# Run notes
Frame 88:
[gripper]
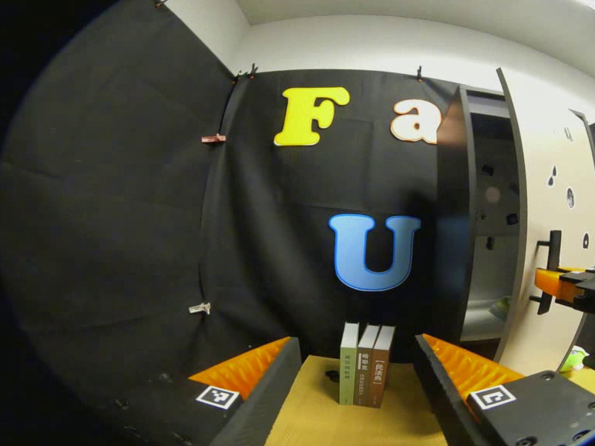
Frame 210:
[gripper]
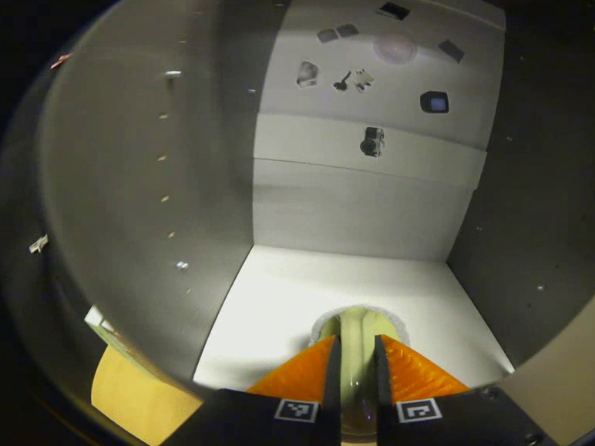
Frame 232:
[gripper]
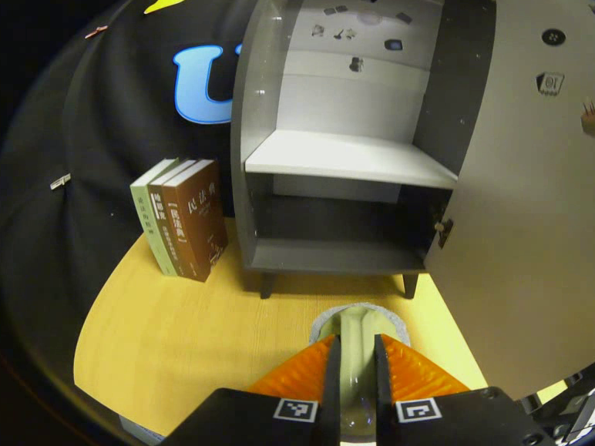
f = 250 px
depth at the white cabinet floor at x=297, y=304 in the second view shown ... 0.29 metres
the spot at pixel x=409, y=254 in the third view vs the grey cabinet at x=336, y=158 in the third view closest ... the grey cabinet at x=336, y=158 in the third view
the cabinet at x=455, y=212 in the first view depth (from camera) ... 0.50 metres
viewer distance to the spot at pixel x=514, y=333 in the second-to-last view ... 0.17 metres
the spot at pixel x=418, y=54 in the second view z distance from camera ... 0.25 metres
